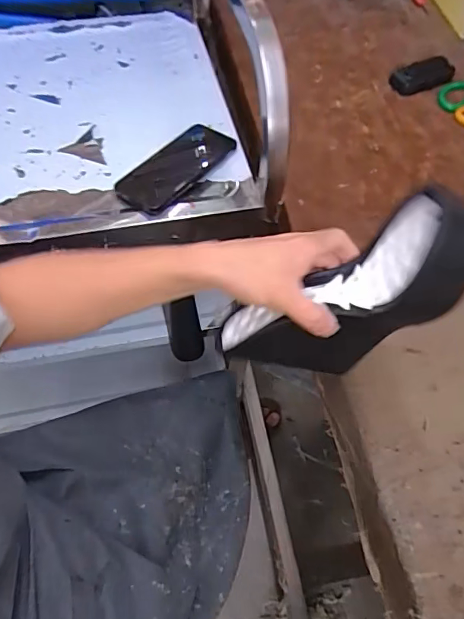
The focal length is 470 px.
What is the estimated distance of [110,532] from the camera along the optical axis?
0.51 meters

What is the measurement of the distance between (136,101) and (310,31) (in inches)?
15.04

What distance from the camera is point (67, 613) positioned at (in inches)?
14.11

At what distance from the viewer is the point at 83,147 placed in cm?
64.1

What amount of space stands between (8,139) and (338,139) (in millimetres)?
469

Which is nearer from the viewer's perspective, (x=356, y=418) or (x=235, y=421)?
(x=356, y=418)

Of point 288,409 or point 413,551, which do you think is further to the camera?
point 288,409

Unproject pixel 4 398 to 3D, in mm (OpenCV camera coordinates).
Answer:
(-487, 193, 956)

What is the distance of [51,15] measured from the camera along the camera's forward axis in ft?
2.63

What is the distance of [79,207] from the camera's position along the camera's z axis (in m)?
0.59

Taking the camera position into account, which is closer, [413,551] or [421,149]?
[413,551]

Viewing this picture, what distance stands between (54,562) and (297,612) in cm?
67.2

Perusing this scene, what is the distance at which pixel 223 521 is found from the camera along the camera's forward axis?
64.2 centimetres

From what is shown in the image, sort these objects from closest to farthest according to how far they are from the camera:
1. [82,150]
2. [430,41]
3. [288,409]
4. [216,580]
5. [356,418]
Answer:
[356,418], [216,580], [82,150], [430,41], [288,409]

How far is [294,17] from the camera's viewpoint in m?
0.88

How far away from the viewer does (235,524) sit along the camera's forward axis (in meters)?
0.64

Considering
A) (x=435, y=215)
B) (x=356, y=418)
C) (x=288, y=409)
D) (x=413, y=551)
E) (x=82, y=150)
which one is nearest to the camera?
(x=435, y=215)

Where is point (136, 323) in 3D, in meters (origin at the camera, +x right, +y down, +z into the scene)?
(-0.169, 0.029, 0.810)

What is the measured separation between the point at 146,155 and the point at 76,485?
0.42 metres

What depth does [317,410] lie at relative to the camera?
1.19 m

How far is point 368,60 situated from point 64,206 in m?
0.58

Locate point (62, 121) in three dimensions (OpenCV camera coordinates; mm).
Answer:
(-240, -259, 665)

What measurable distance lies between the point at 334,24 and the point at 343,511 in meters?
1.01
